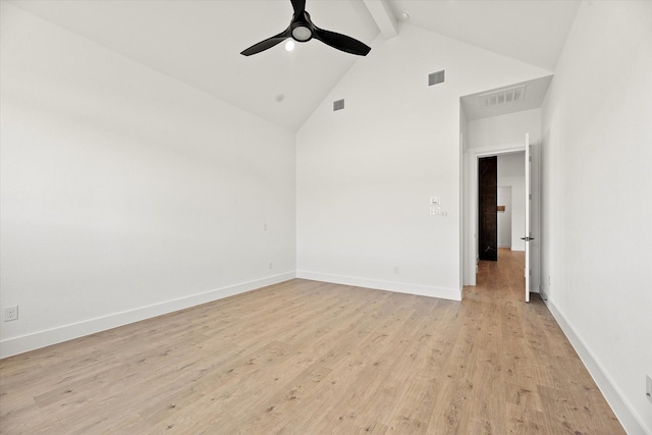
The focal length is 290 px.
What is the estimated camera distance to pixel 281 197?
18.2ft

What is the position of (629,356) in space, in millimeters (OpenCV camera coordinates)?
(1732, 792, 1644)

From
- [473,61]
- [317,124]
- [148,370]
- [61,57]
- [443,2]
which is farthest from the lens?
[317,124]

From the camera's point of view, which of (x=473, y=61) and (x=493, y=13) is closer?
(x=493, y=13)

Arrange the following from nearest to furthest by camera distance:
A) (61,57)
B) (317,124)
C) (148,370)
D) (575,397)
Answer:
(575,397) → (148,370) → (61,57) → (317,124)

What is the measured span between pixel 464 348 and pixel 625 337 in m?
1.18

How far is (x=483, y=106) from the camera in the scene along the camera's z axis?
4.51m

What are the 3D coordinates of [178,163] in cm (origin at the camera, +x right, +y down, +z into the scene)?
(-197, -72, 385)

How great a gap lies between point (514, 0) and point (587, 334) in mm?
3181

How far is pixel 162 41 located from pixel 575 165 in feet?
14.7

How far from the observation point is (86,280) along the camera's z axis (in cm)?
298

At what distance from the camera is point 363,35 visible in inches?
182

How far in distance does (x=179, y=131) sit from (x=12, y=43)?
1598 millimetres

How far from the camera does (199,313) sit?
12.1 ft

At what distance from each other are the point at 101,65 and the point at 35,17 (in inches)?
21.9

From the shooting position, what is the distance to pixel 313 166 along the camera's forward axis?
225 inches

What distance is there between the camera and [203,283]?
4.14 meters

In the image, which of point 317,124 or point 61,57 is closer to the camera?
point 61,57

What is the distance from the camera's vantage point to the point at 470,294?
449 cm

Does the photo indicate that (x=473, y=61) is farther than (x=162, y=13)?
Yes

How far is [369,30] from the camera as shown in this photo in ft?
15.1

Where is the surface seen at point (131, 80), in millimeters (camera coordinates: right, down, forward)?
(-2257, -1588, 3346)

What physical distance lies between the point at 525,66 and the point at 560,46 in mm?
617
